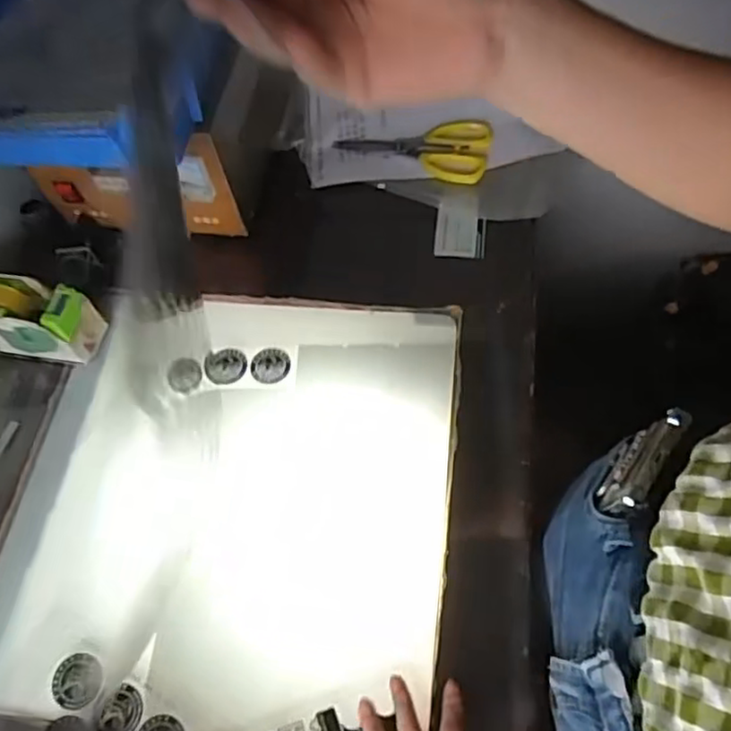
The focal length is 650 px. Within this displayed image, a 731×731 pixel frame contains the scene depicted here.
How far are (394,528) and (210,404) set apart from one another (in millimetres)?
215

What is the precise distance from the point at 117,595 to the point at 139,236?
386 mm

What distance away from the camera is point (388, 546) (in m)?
0.599

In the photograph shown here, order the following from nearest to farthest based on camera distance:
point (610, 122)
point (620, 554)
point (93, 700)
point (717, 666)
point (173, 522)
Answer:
1. point (717, 666)
2. point (610, 122)
3. point (620, 554)
4. point (93, 700)
5. point (173, 522)

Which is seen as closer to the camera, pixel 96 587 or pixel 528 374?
pixel 96 587

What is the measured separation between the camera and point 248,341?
680mm

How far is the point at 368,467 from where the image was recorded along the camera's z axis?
0.629 m

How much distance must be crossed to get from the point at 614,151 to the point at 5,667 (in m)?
0.602

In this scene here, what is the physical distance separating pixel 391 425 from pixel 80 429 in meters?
0.309

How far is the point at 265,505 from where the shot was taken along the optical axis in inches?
24.02

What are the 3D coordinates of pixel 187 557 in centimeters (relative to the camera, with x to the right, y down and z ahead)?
(-15.9, 17.2, 58.0)

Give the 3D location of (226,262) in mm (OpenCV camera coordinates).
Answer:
(-164, -121, 764)

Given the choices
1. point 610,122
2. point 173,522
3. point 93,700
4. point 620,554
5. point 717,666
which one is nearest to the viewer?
point 717,666

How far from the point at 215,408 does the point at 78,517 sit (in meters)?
0.161

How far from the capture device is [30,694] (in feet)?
1.751

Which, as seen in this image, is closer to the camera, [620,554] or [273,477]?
[620,554]

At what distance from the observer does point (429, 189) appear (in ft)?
2.472

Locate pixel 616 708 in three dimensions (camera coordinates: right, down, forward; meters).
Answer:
(0.134, 0.183, 0.354)

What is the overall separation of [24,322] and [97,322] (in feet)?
0.223

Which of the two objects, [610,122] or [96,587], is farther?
[96,587]

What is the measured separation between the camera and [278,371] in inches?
26.10

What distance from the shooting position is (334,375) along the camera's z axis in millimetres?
657

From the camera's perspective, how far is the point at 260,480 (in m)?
0.618
